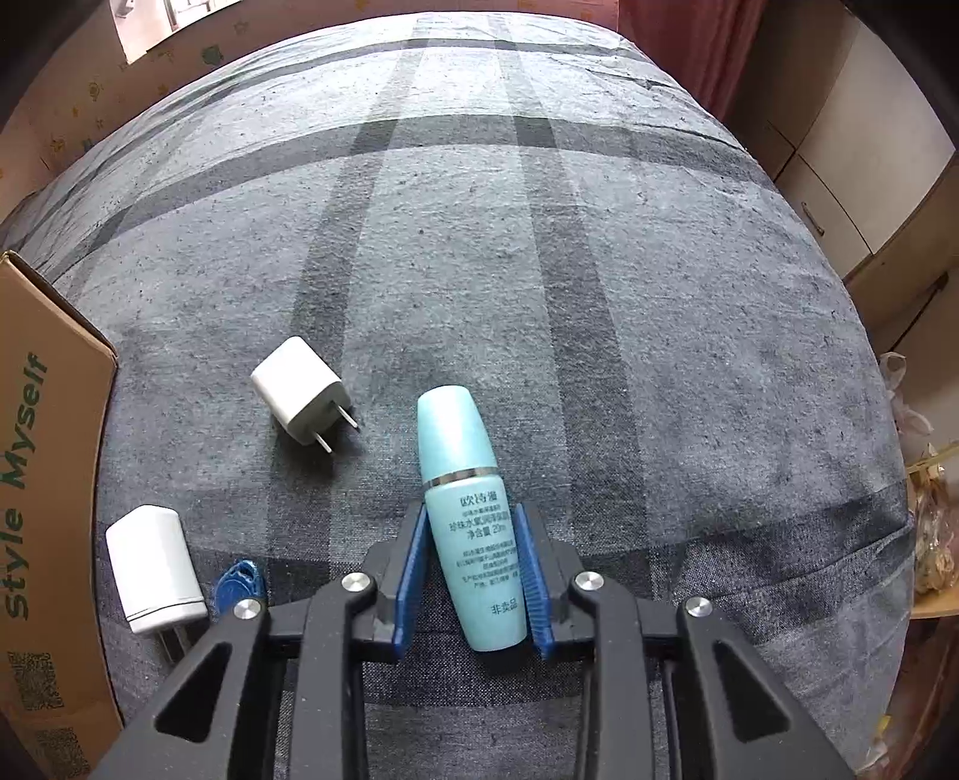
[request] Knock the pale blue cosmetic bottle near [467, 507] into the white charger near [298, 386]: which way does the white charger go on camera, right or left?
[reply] Left
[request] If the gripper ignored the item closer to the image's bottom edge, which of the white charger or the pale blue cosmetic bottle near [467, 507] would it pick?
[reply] The white charger
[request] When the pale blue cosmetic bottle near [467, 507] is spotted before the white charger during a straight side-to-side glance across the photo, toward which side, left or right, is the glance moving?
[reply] Left
